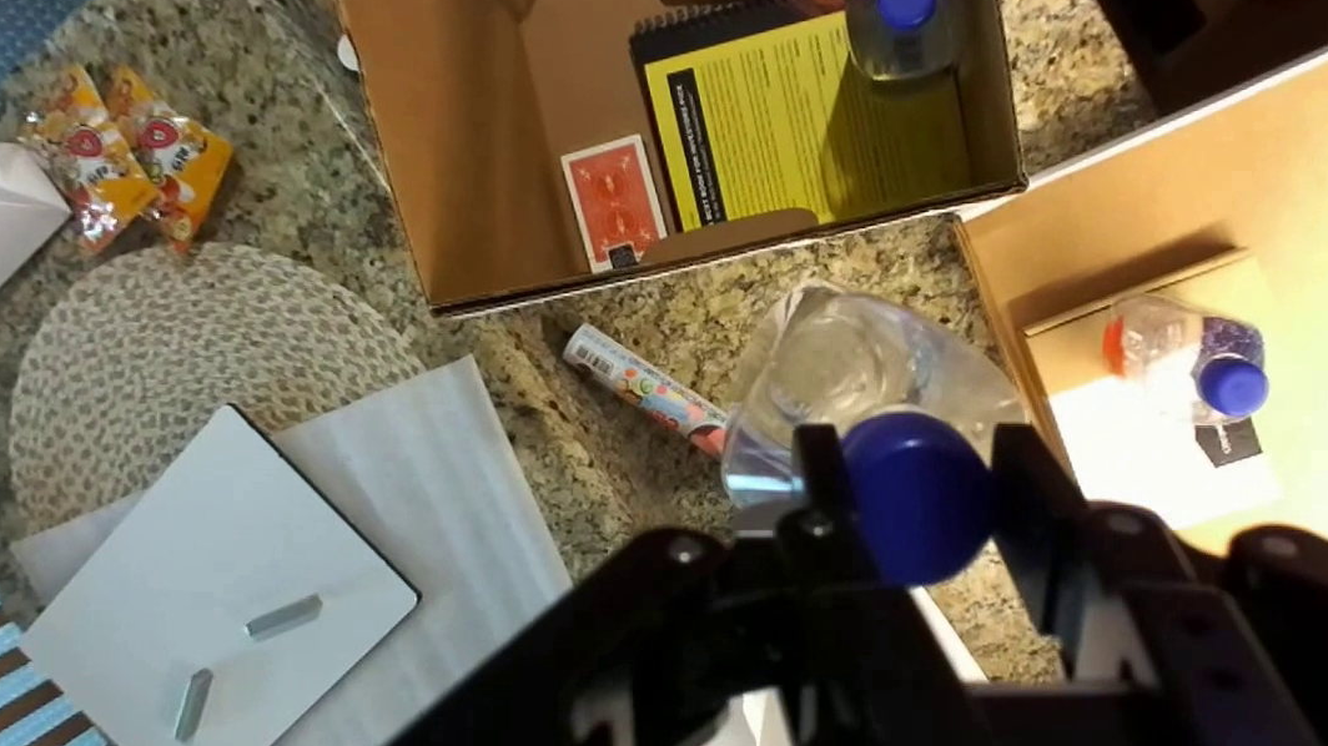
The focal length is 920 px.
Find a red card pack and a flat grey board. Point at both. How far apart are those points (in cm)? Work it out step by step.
Red card pack: at (617, 201), depth ≈ 69.5 cm
Flat grey board: at (222, 611), depth ≈ 69.4 cm
Offset in the image plane ≈ 43.2 cm
Depth offset = 69.5 - 69.4 = 0.1 cm
Distance = √(offset in the image plane² + depth offset²) = √(43.2² + 0.1²) = 43.2 cm
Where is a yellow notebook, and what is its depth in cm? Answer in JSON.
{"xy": [765, 114], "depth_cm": 64.4}
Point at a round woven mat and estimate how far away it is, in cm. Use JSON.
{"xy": [204, 362], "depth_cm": 66.3}
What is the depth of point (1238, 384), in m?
0.477
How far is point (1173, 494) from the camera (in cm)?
67.5
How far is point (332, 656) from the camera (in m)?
0.686
